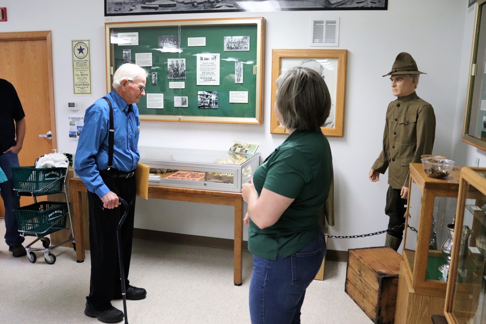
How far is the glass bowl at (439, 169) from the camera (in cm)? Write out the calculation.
Opposite edges: (421, 162), (454, 162)
True size ≈ 15.8 cm
Apparent size = 454 − 421 = 33 px
Focal length ≈ 390 px
Distance from the camera = focal length × true size ÷ apparent size = 390 × 15.8 ÷ 33 = 186.7 cm
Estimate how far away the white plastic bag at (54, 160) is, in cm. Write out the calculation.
Opposite edges: (35, 161), (68, 161)
True size ≈ 30.1 cm
Apparent size = 68 − 35 = 33 px
Distance from the camera = focal length × true size ÷ apparent size = 390 × 30.1 ÷ 33 = 355.7 cm
